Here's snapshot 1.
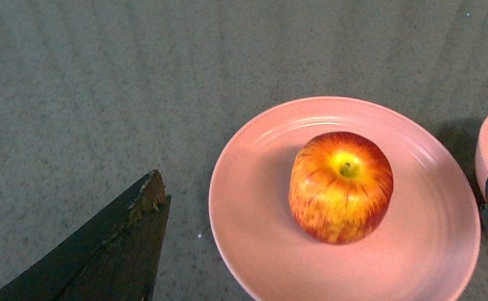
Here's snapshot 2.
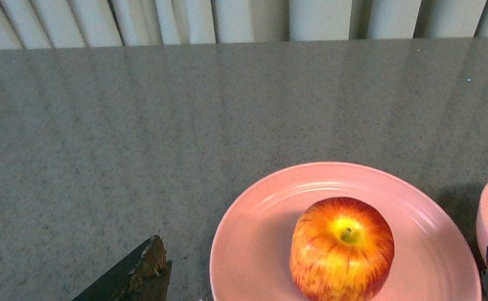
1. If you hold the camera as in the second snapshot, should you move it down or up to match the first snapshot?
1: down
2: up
1
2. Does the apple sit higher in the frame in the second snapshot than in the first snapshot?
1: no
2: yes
1
